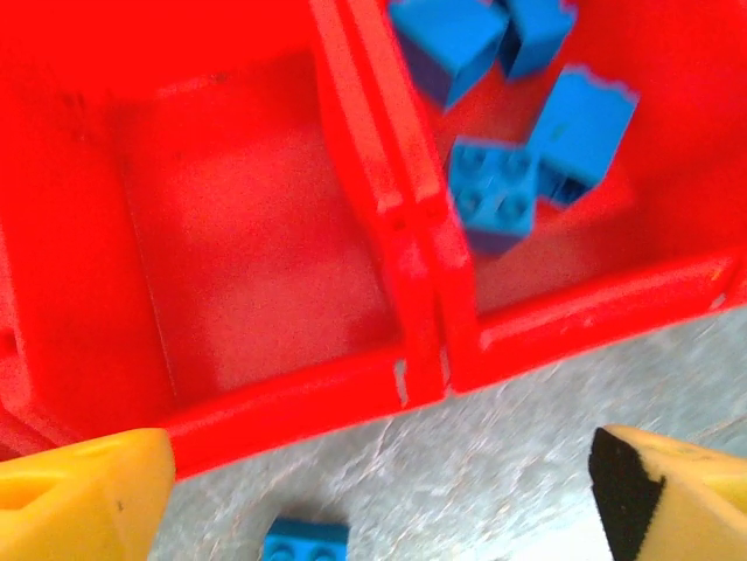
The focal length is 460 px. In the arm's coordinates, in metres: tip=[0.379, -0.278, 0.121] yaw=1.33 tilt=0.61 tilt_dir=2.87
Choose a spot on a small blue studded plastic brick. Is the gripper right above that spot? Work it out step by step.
Small blue studded plastic brick: at (292, 540)
Going straight down, the gripper lands at: (371, 412)
Offset right in the picture: about -0.030 m
Offset up in the picture: about -0.050 m
Picture right, in the arm's axes = (cos(yaw), sin(yaw)) = (cos(1.33), sin(1.33)) = (0.238, 0.971)
Picture up, in the arm's axes = (-sin(yaw), cos(yaw)) = (-0.971, 0.238)
Move = offset right * picture right + offset up * picture up = -0.030 * (0.238, 0.971) + (-0.050) * (-0.971, 0.238) = (0.041, -0.041) m
New position = tip + move = (0.379, -0.278) + (0.041, -0.041) = (0.420, -0.319) m
Length of the move = sqrt(0.041^2 + (-0.041)^2) = 0.058 m
Lined up (within 0.02 m)? 0.058 >= 0.02, so no
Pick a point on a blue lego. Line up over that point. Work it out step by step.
Blue lego: at (587, 113)
Going straight down, the gripper lands at: (371, 412)
Offset right in the picture: about 0.084 m
Offset up in the picture: about 0.110 m
Picture right, in the arm's axes = (cos(yaw), sin(yaw)) = (cos(1.33), sin(1.33)) = (0.238, 0.971)
Picture up, in the arm's axes = (-sin(yaw), cos(yaw)) = (-0.971, 0.238)
Move = offset right * picture right + offset up * picture up = 0.084 * (0.238, 0.971) + 0.110 * (-0.971, 0.238) = (-0.087, 0.108) m
New position = tip + move = (0.379, -0.278) + (-0.087, 0.108) = (0.292, -0.170) m
Length of the move = sqrt((-0.087)^2 + 0.108^2) = 0.139 m
Lined up already (within 0.02 m)? 0.139 >= 0.02, so no
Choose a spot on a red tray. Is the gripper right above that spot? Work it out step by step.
Red tray: at (239, 269)
Going straight down, the gripper lands at: (371, 412)
Offset right in the picture: about -0.057 m
Offset up in the picture: about 0.058 m
Picture right, in the arm's axes = (cos(yaw), sin(yaw)) = (cos(1.33), sin(1.33)) = (0.238, 0.971)
Picture up, in the arm's axes = (-sin(yaw), cos(yaw)) = (-0.971, 0.238)
Move = offset right * picture right + offset up * picture up = -0.057 * (0.238, 0.971) + 0.058 * (-0.971, 0.238) = (-0.070, -0.042) m
New position = tip + move = (0.379, -0.278) + (-0.070, -0.042) = (0.309, -0.320) m
Length of the move = sqrt((-0.070)^2 + (-0.042)^2) = 0.082 m
Lined up (within 0.02 m)? 0.082 >= 0.02, so no
